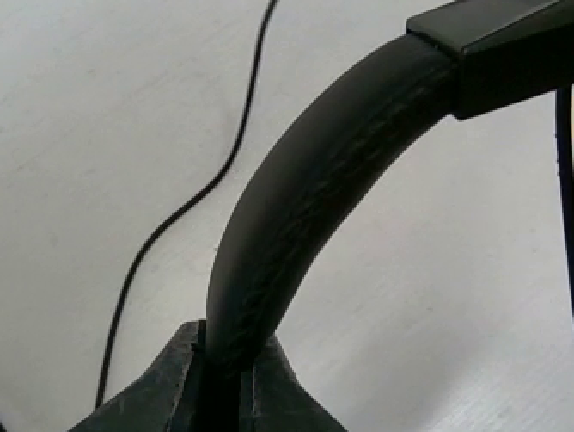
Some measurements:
distance from camera to pixel 83,98 (cm)?
36cm or so.
Compute the depth of pixel 380,217 in camera coordinates. (in cm)
Somewhere near 36cm.
Which of these two is further from the camera: pixel 523,181, pixel 476,112?
The farther one is pixel 523,181.
What's the distance to pixel 250,49 from the camera position (cm)?
Maybe 37cm.
